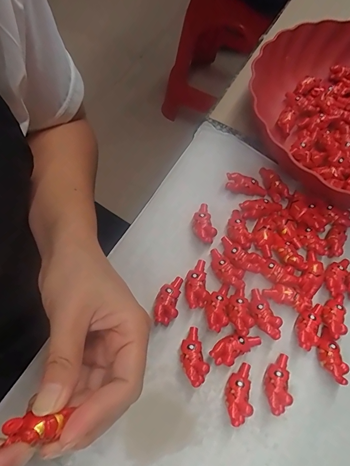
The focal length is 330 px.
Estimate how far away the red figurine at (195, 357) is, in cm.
24.5
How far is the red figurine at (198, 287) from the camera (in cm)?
26.9
